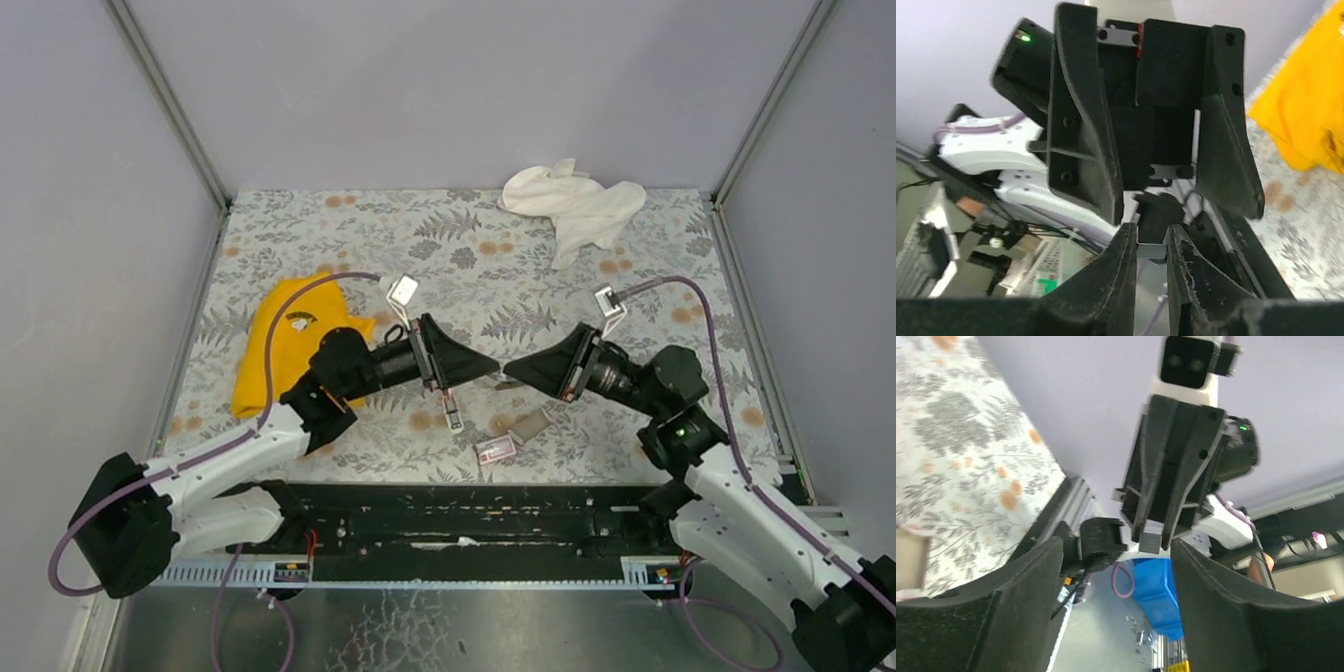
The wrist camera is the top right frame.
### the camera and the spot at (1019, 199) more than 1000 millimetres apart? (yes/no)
No.

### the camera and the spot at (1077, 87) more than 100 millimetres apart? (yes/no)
Yes.

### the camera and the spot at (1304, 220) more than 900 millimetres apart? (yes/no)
No.

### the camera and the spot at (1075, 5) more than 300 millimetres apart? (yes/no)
No.

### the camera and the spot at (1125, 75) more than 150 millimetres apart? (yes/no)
Yes.

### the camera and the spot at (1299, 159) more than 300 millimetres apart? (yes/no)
Yes.

